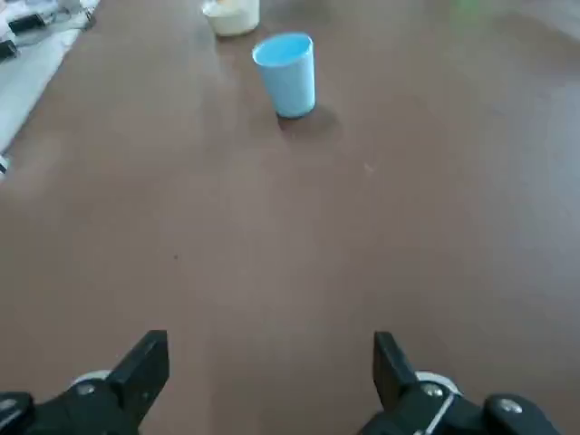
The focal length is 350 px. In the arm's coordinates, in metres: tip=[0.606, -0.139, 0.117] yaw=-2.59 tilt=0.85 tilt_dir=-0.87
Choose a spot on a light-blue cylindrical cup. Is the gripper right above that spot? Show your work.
Light-blue cylindrical cup: pixel (286, 85)
Where the gripper would land: (310, 404)
Gap right in the image ≈ -0.015 m
Gap up in the image ≈ 0.355 m
Image right, in the arm's axes = (cos(yaw), sin(yaw)) = (cos(-2.59), sin(-2.59)) = (-0.852, -0.524)
Image up, in the arm's axes = (-sin(yaw), cos(yaw)) = (0.524, -0.852)
Move = gap right × image right + gap up × image up = -0.015 × (-0.852, -0.524) + 0.355 × (0.524, -0.852) = (0.199, -0.295) m
New position = tip + move = (0.606, -0.139) + (0.199, -0.295) = (0.805, -0.434) m
Distance to move = √(0.199² + (-0.295)²) = 0.356 m
Lined up (within 0.02 m)? 0.356 ≥ 0.02, so no
